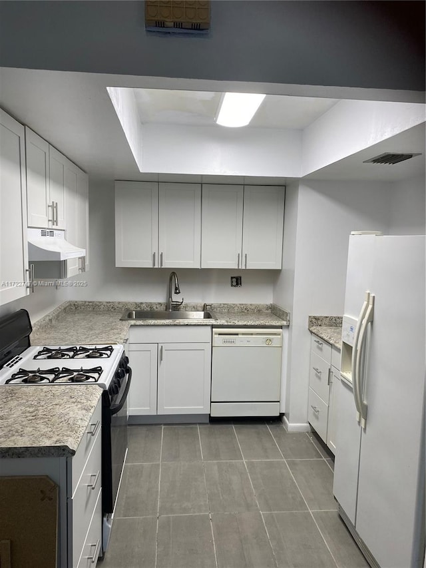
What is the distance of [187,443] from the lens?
3166mm

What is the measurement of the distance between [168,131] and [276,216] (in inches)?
49.8

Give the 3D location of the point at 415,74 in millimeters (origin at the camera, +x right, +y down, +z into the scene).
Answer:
(729, -756, 1387)

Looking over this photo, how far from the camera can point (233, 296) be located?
4059 mm

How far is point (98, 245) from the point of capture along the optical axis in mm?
3852

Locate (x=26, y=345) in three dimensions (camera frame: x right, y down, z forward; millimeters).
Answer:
(-1194, 392, 2459)

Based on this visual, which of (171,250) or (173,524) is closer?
(173,524)

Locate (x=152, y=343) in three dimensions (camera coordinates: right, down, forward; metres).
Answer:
(-0.53, 0.53, 3.40)

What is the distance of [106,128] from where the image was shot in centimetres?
196

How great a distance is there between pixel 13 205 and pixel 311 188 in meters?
2.38

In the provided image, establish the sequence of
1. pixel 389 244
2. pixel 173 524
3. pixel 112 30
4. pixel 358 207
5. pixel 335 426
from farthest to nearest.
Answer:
pixel 358 207 > pixel 335 426 > pixel 173 524 > pixel 389 244 > pixel 112 30

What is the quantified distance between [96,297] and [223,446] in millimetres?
1908

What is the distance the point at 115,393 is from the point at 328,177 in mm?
2338

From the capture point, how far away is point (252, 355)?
11.5 feet

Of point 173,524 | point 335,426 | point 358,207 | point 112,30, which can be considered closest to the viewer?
point 112,30

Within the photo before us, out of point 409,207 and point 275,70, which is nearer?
point 275,70

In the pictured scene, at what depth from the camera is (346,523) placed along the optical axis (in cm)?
225

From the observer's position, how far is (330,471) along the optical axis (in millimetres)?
2828

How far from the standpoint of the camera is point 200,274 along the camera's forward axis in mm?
4000

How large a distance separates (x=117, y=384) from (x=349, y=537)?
5.17ft

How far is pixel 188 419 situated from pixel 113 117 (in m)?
2.67

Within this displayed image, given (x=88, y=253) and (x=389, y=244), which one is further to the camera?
(x=88, y=253)

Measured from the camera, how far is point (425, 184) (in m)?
2.79
